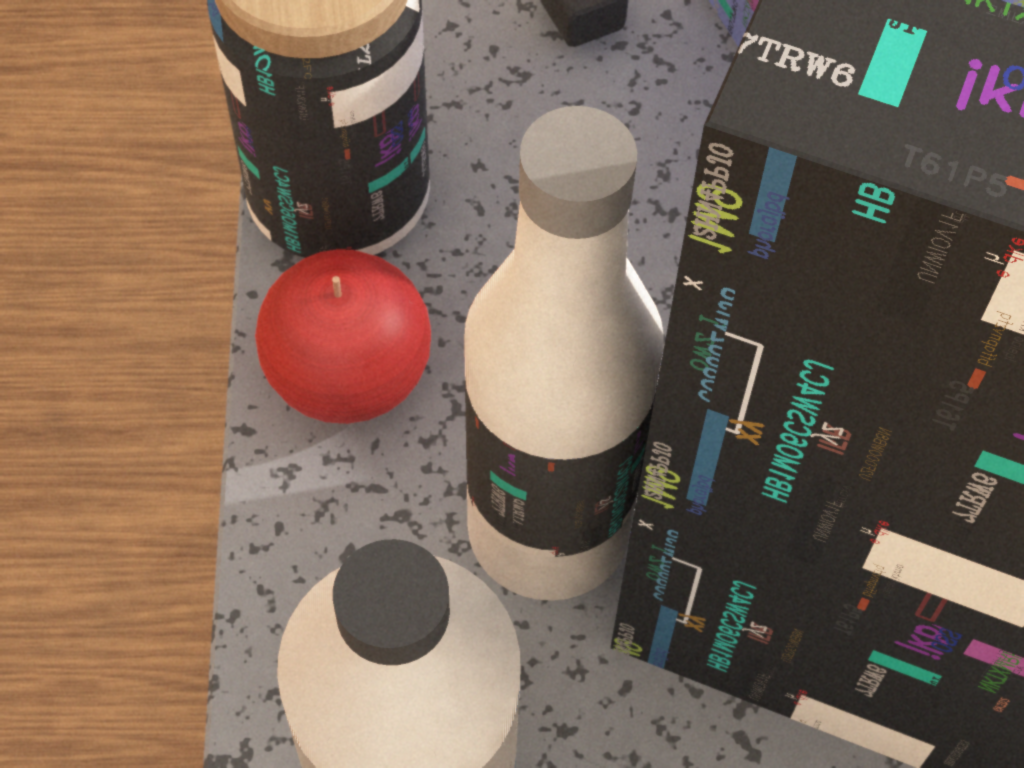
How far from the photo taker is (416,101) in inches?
25.76

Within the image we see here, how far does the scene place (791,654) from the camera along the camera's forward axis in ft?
1.90

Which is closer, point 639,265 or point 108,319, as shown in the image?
point 639,265

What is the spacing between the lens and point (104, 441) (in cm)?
161.7

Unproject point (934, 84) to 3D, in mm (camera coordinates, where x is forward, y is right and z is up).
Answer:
(373, 88, 62)

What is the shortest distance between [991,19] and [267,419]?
368 mm

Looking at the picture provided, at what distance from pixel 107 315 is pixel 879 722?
3.958ft

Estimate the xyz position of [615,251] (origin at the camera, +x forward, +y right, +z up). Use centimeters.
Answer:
(48.0, 2.8, 3.6)

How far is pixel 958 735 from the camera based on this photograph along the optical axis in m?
0.58

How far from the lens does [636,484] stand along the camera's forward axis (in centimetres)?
60.1

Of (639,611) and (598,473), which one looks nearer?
(598,473)

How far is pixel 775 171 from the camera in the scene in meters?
0.37

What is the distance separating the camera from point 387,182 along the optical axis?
2.208 feet

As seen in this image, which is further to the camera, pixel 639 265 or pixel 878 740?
pixel 639 265

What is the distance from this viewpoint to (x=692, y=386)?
0.46 m

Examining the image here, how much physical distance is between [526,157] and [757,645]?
0.673 feet

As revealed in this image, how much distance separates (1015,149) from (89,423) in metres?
1.35

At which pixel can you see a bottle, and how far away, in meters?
(561, 368), 0.511 meters
